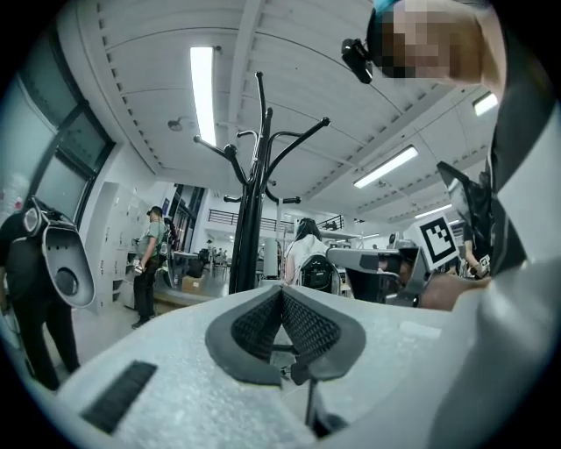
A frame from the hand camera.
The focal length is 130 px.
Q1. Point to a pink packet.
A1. I can't spot any pink packet.

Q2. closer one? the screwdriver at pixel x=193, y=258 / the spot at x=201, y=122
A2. This image doesn't seem to have a screwdriver in it.

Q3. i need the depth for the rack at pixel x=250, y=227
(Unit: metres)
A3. 0.29 m.

